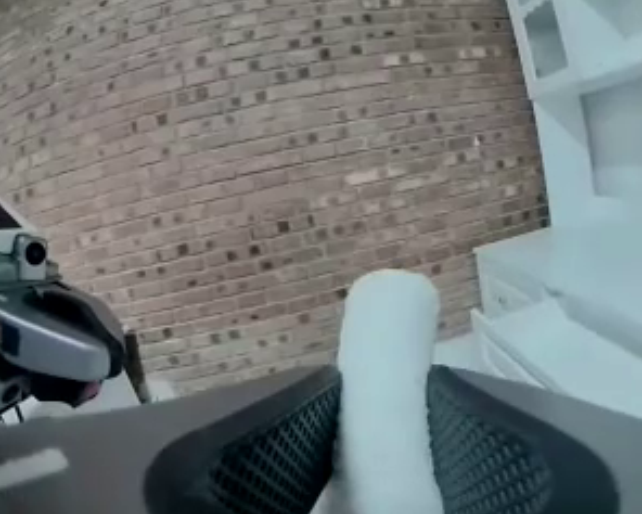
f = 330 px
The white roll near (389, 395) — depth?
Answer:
About 101 millimetres.
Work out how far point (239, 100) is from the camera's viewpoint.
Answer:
About 1097 millimetres.
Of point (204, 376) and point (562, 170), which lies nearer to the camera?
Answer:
Point (562, 170).
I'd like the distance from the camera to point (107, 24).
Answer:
About 1017 millimetres.
